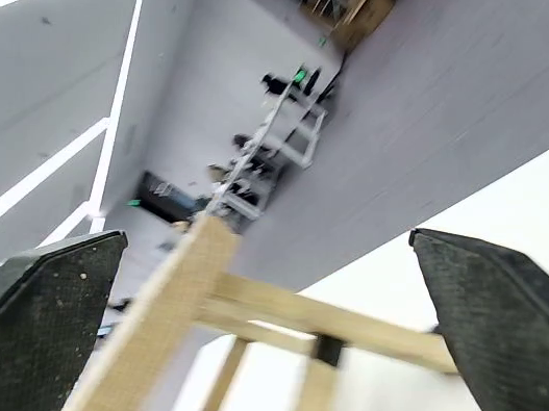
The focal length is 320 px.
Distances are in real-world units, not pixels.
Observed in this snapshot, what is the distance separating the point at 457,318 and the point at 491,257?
0.02 m

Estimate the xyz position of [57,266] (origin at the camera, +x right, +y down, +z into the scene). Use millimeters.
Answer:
(-45, 13, 65)

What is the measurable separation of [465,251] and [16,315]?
0.300 feet

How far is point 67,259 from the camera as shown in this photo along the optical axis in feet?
0.22

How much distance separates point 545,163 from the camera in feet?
1.03

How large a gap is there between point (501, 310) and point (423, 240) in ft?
0.11

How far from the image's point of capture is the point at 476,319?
2.74 inches

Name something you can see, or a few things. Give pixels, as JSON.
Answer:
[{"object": "stool", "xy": [210, 284]}]

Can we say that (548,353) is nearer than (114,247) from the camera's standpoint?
Yes

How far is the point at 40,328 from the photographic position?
0.198ft

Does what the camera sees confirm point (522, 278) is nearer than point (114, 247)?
Yes

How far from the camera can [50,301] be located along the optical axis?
63 mm

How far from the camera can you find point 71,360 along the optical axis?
0.230 feet

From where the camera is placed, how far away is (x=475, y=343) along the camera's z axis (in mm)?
70

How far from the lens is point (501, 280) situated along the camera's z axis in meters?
0.06

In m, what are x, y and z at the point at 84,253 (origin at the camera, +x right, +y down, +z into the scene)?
(-0.046, 0.012, 0.075)

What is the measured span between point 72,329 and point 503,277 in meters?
0.09
